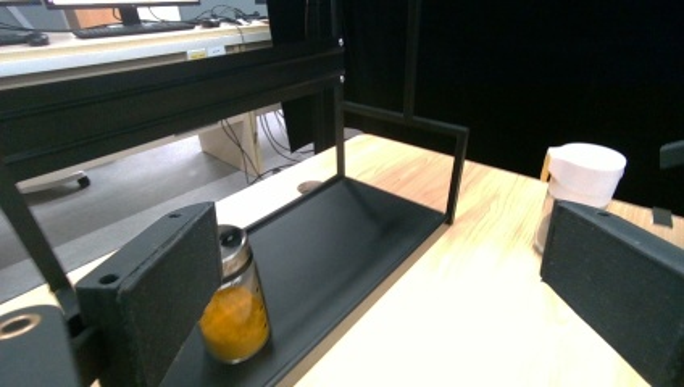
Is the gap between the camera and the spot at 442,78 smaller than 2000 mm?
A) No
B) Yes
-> B)
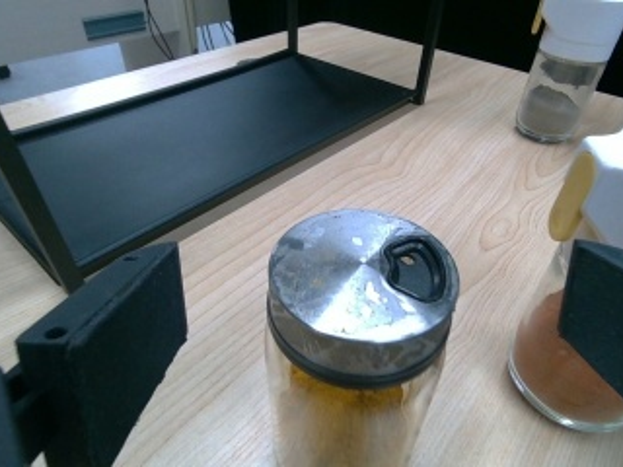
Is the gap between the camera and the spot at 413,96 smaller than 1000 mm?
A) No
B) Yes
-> B)
